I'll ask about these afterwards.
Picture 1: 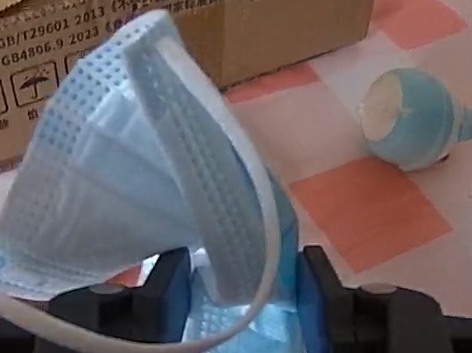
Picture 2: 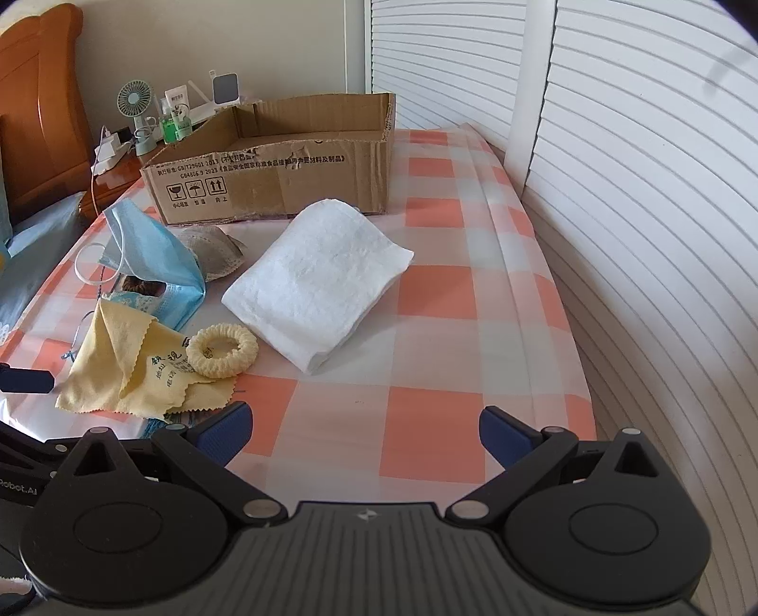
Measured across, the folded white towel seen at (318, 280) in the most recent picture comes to 0.111 m.
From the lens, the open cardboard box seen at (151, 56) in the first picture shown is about 0.117 m away.
